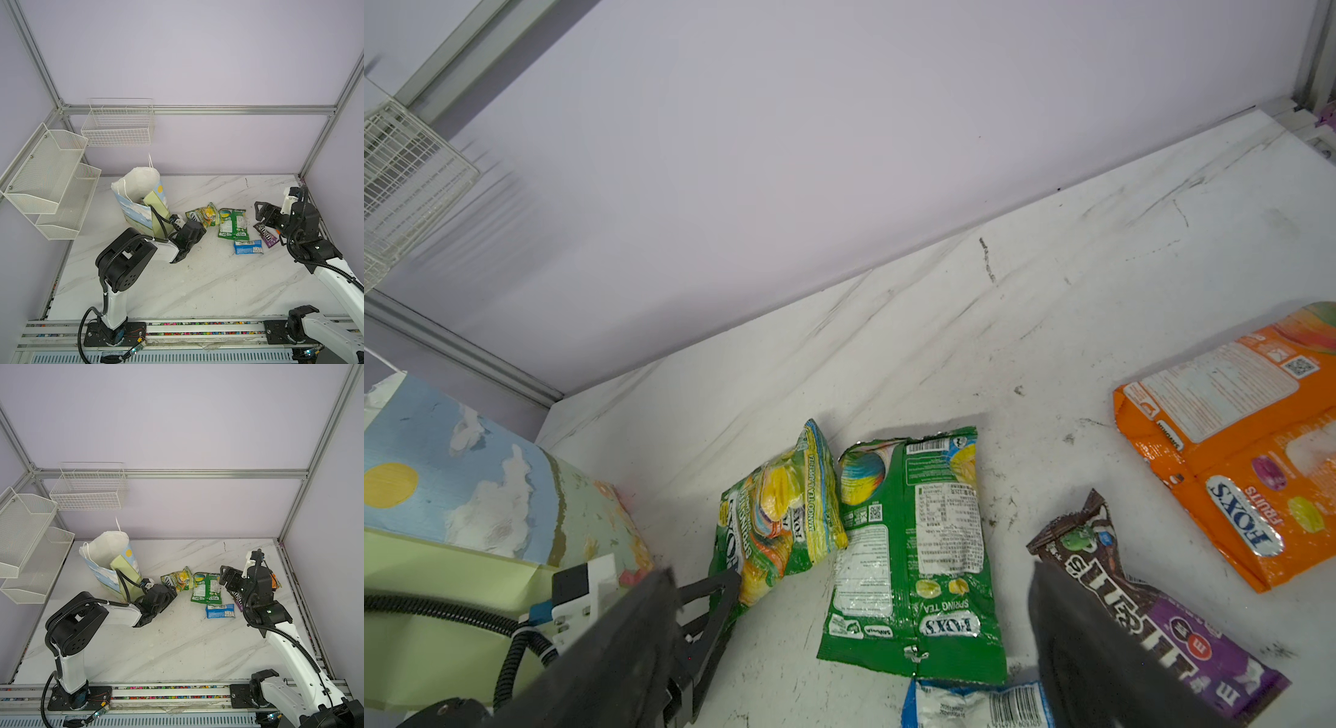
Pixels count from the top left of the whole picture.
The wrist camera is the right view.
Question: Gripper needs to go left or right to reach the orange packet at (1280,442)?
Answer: right

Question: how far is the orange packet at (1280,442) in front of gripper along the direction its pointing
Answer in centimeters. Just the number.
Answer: 12.4

